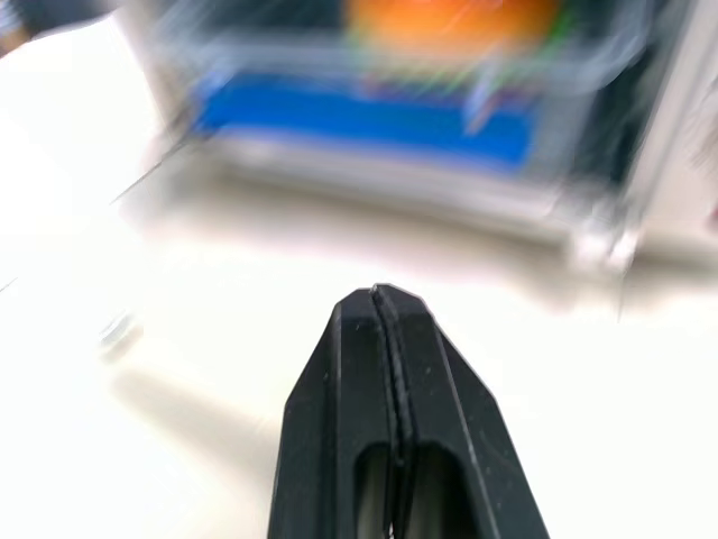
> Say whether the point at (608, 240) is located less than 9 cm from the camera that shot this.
No.
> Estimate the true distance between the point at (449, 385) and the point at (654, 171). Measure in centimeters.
~16 cm.
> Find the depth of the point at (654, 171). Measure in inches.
~7 in.
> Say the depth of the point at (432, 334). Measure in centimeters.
~7 cm.
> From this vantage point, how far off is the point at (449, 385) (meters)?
~0.06 m.
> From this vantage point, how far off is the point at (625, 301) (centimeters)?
~19 cm.
